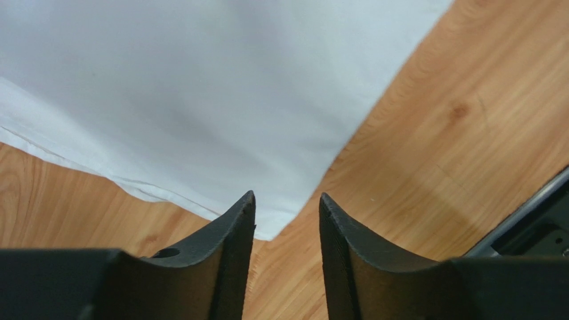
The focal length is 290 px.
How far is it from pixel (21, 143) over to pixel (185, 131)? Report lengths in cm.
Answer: 11.8
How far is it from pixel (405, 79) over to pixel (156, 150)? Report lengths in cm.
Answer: 19.0
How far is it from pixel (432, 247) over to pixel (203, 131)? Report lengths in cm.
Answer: 23.4
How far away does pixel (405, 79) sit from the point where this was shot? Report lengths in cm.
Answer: 20.5
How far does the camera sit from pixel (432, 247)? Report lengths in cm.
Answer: 27.4
